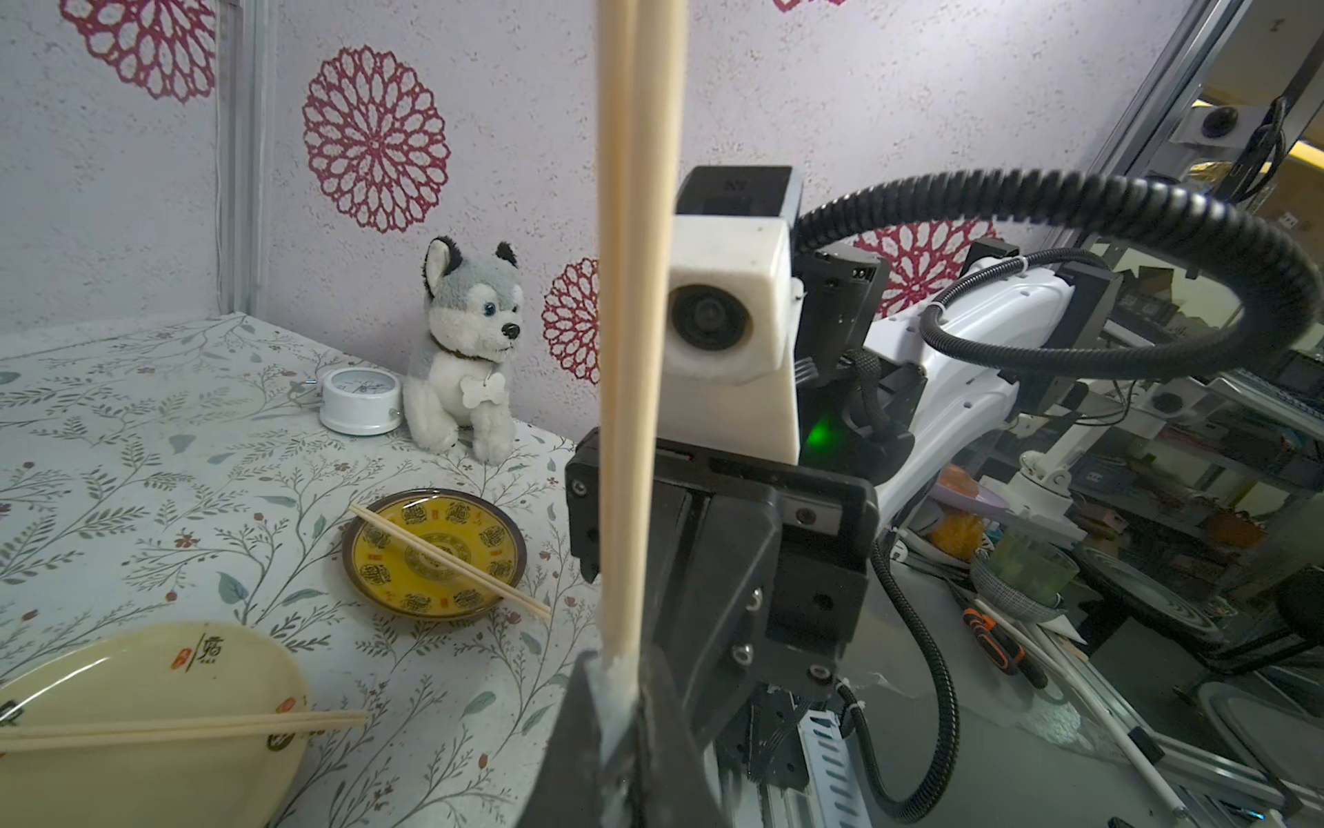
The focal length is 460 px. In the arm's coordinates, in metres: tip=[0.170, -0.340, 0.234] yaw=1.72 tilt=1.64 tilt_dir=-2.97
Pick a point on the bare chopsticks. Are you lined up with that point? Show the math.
Bare chopsticks: pixel (633, 321)
Where the gripper would land if lowered straight down: below the image
Offset right in the image ≈ -0.022 m
Offset up in the image ≈ -0.012 m, after correcting for the viewing angle (in raw pixels, the point is above the landing spot)
Image right, in the arm's axes = (cos(yaw), sin(yaw)) = (cos(1.72), sin(1.72)) = (-0.149, 0.989)
Image up, in the arm's axes = (-sin(yaw), cos(yaw)) = (-0.989, -0.149)
Move = offset right × image right + offset up × image up = -0.022 × (-0.149, 0.989) + (-0.012) × (-0.989, -0.149) = (0.015, -0.020) m
Target = tip + move = (0.170, -0.340) + (0.015, -0.020) = (0.185, -0.360) m
Length of the move = √(0.015² + (-0.020)²) = 0.025 m
Lined up (within 0.02 m)? 0.025 ≥ 0.02, so no
